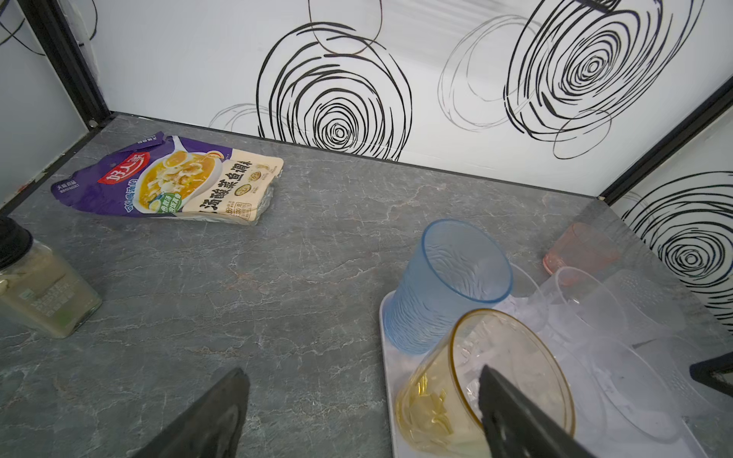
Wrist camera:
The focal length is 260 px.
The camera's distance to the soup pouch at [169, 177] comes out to 14.0 inches.
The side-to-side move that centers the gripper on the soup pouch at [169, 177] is 10.6 inches left.
